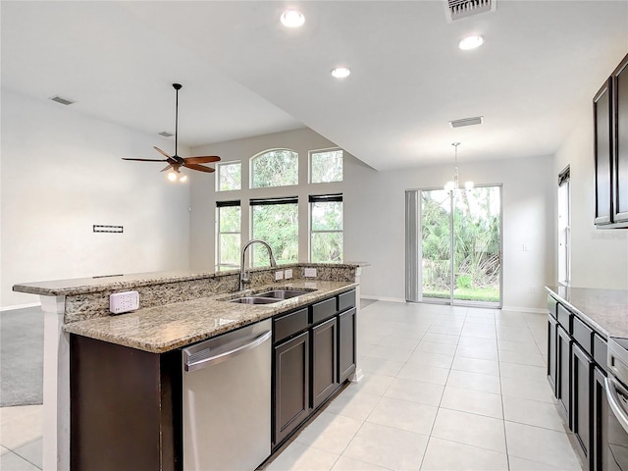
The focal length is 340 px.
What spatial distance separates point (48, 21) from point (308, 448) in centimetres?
490

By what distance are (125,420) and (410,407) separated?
6.65 ft

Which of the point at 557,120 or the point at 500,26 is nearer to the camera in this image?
the point at 500,26

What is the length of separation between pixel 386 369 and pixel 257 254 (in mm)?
5420

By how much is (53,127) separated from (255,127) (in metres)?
3.68

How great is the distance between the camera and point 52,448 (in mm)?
1589

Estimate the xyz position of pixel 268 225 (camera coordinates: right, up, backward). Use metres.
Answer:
(-1.10, 0.25, -8.20)

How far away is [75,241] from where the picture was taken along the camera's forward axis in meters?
6.47

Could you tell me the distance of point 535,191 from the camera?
587 centimetres

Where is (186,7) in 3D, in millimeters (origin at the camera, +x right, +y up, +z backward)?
(-764, 1371, -2051)

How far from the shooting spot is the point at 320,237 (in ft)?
25.2

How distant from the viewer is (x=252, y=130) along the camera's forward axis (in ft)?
25.3

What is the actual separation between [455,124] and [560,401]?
10.1ft

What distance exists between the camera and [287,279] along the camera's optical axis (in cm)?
331

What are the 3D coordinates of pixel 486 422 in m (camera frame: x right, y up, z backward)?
(1.22, -1.32, -2.41)

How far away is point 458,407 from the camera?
262cm

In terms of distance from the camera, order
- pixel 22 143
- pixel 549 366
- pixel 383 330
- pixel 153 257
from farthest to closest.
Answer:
pixel 153 257
pixel 22 143
pixel 383 330
pixel 549 366

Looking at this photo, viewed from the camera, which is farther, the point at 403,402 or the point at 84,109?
the point at 84,109

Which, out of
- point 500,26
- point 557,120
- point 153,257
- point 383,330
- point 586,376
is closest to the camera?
point 586,376

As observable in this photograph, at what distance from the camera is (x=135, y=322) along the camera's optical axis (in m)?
1.62

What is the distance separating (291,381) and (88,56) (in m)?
4.80

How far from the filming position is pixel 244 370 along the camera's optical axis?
1.69 metres

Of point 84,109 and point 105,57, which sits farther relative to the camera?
point 84,109
